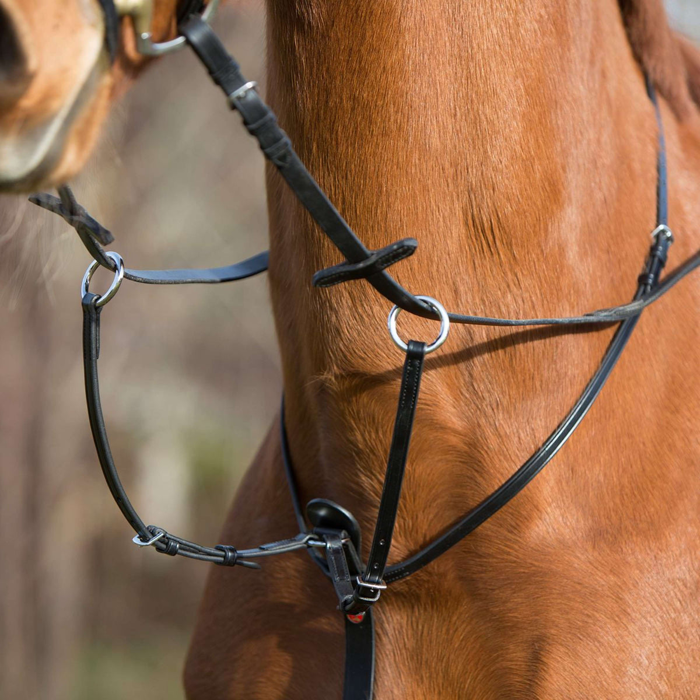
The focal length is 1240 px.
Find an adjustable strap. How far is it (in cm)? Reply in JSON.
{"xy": [391, 480], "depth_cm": 94.9}
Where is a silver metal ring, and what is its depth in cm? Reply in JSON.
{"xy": [441, 324], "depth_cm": 91.3}
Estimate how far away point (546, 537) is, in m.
0.960
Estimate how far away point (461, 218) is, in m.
0.936
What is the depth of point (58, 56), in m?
0.731
